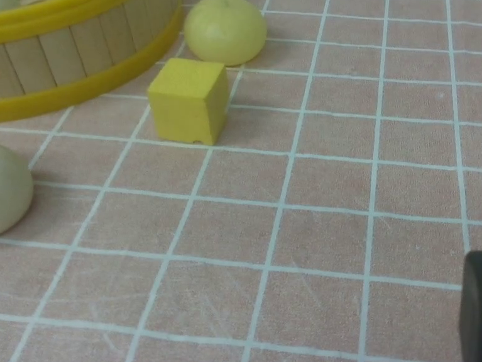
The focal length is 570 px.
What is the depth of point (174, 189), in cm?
31.1
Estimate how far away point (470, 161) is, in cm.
32.6
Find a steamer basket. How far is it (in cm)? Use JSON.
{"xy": [12, 65], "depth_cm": 32.8}
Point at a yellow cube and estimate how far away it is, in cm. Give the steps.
Position in the image: (188, 90)
Edge pixels: (182, 142), (192, 60)
Span in pixels = √((192 − 182)² + (142 − 60)²) = 83 px
Actual span ≈ 4.8 cm
Distance = focal length × actual span ÷ span in pixels = 570 × 4.8 ÷ 83 = 33.0 cm
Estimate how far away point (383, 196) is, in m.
0.307
